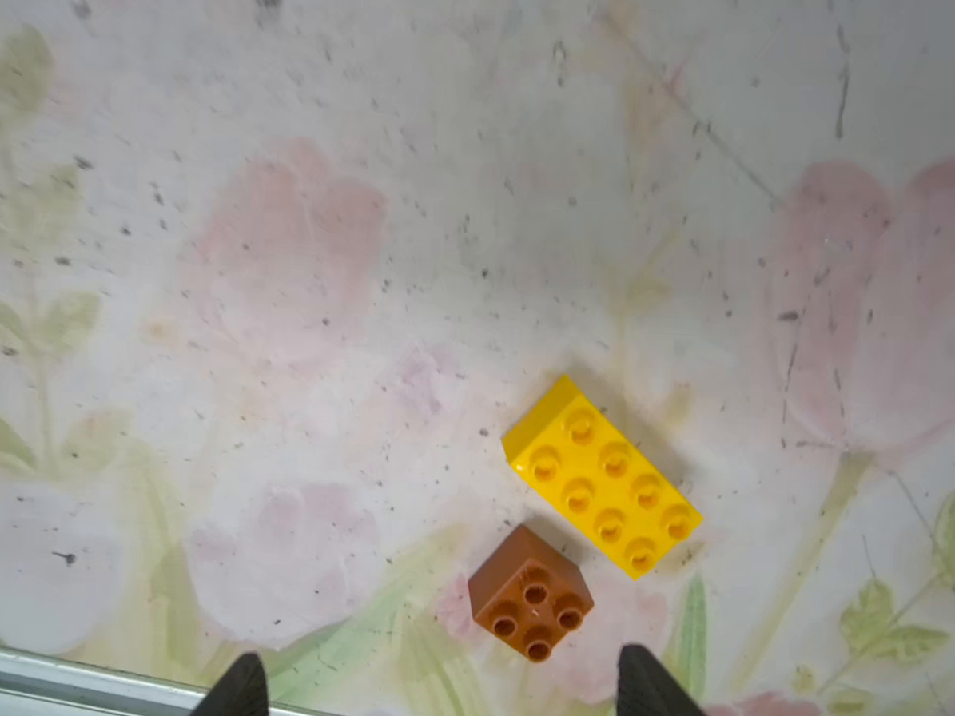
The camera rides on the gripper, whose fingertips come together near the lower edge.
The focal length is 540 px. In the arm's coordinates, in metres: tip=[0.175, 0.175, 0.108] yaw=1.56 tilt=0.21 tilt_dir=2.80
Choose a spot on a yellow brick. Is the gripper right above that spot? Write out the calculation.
Yellow brick: pixel (603, 473)
Going straight down, the gripper lands at: (421, 450)
Error right in the image ≈ 0.058 m
Error up in the image ≈ 0.001 m
Image right, in the arm's axes = (cos(yaw), sin(yaw)) = (cos(1.56), sin(1.56)) = (0.011, 1.000)
Image up, in the arm's axes = (-sin(yaw), cos(yaw)) = (-1.000, 0.011)
Move = error right × image right + error up × image up = 0.058 × (0.011, 1.000) + 0.001 × (-1.000, 0.011) = (0.000, 0.058) m
Target = tip + move = (0.175, 0.175) + (0.000, 0.058) = (0.175, 0.233) m
Distance to move = √(0.000² + 0.058²) = 0.058 m
Lined up (within 0.02 m)? 0.058 ≥ 0.02, so no
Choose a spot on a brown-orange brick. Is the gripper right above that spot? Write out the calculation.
Brown-orange brick: pixel (531, 593)
Going straight down, the gripper lands at: (421, 450)
Error right in the image ≈ 0.037 m
Error up in the image ≈ -0.045 m
Image right, in the arm's axes = (cos(yaw), sin(yaw)) = (cos(1.56), sin(1.56)) = (0.011, 1.000)
Image up, in the arm's axes = (-sin(yaw), cos(yaw)) = (-1.000, 0.011)
Move = error right × image right + error up × image up = 0.037 × (0.011, 1.000) + (-0.045) × (-1.000, 0.011) = (0.045, 0.037) m
Target = tip + move = (0.175, 0.175) + (0.045, 0.037) = (0.220, 0.212) m
Distance to move = √(0.045² + 0.037²) = 0.058 m
Lined up (within 0.02 m)? 0.058 ≥ 0.02, so no
